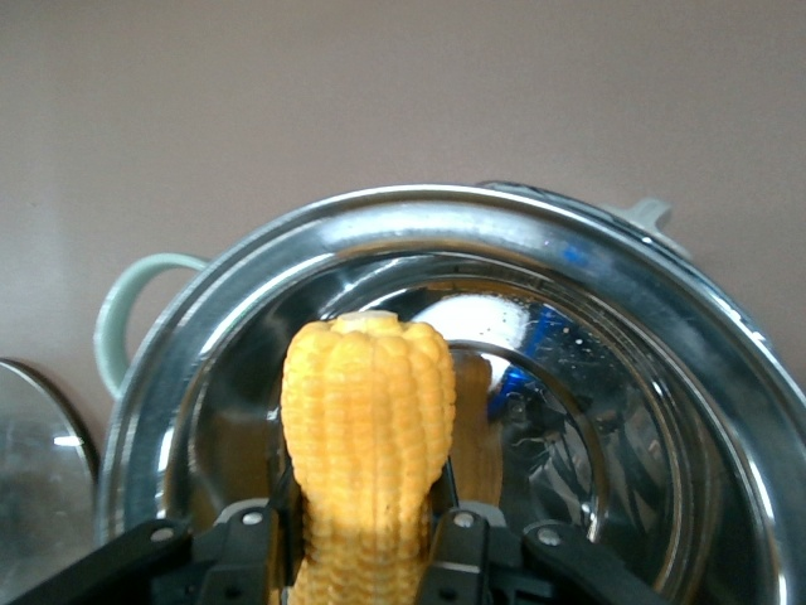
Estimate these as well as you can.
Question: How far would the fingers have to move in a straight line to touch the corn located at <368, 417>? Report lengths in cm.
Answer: 5 centimeters

